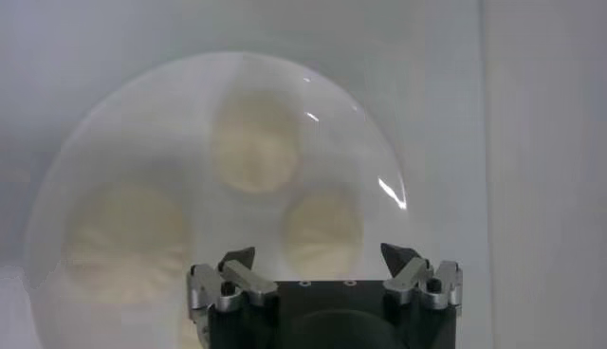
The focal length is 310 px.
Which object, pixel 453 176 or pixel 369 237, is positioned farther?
pixel 453 176

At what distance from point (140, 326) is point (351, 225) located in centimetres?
19.6

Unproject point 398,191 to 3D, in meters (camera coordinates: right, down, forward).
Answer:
(0.094, 0.011, 0.315)

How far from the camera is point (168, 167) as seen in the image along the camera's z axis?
0.25 meters

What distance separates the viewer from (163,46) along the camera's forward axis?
0.847 ft

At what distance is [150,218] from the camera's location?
0.783 ft

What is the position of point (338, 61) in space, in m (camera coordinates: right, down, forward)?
(0.034, -0.126, 0.329)

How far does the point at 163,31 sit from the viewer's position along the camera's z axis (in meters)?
0.26

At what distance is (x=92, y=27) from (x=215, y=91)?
103 millimetres

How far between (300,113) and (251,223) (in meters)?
0.11

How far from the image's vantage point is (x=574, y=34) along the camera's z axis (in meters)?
0.45

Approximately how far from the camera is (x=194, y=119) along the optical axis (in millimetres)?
251

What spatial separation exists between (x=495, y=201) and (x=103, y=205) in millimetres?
438

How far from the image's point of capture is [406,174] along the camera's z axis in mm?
356

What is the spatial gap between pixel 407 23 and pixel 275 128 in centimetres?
22.6

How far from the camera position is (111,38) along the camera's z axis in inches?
9.56

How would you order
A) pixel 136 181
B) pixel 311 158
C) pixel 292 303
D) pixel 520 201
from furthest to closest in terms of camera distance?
pixel 520 201 > pixel 311 158 > pixel 136 181 > pixel 292 303

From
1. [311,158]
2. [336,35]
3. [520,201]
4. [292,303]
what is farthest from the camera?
[520,201]

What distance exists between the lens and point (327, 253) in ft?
0.99

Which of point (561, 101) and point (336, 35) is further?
point (561, 101)

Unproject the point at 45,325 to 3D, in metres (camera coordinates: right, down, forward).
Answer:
(-0.164, 0.092, 0.195)

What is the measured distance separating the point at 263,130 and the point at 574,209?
0.43 m
